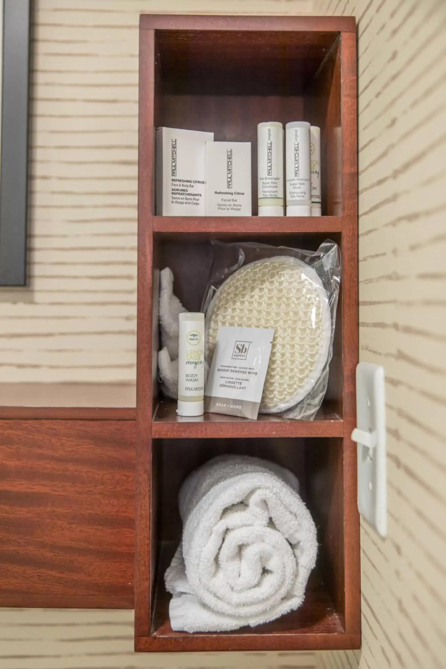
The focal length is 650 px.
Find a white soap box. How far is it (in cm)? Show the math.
Location: (181, 172)
Edges: (180, 215), (181, 129)
Span in pixels = √((181 - 180)² + (215 - 129)²) = 86 px
True span ≈ 6.7 cm
Depth = focal length × true span / span in pixels = 650 × 6.7 / 86 = 50.6 cm
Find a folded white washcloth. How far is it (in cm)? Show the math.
Location: (240, 546)
Edges: (216, 631), (264, 461)
Span in pixels = √((264 - 216)² + (631 - 461)²) = 177 px
True span ≈ 12.8 cm
Depth = focal length × true span / span in pixels = 650 × 12.8 / 177 = 47.0 cm
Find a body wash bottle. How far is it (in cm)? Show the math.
Location: (191, 364)
Edges: (190, 415), (191, 313)
Span in pixels = √((191 - 190)² + (415 - 313)²) = 102 px
True span ≈ 7.5 cm
Depth = focal length × true span / span in pixels = 650 × 7.5 / 102 = 47.8 cm
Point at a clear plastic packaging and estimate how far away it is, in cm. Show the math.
Location: (283, 310)
Edges: (252, 243), (315, 414)
Span in pixels = √((315 - 252)² + (414 - 243)²) = 182 px
True span ≈ 13.9 cm
Depth = focal length × true span / span in pixels = 650 × 13.9 / 182 = 49.6 cm
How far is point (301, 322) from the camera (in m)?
0.491
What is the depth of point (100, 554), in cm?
58.2
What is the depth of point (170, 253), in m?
0.584
